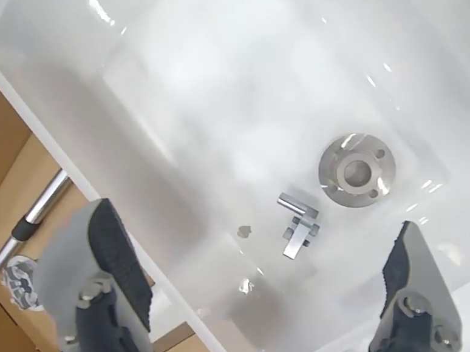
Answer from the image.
<question>Ignore everything else; how wide is the round metal flange at [358, 164]? [cm]</question>
<answer>5.6 centimetres</answer>
<question>At what distance from the camera does the round metal flange at [358, 164] appear? [cm]</question>
<answer>21.8 centimetres</answer>
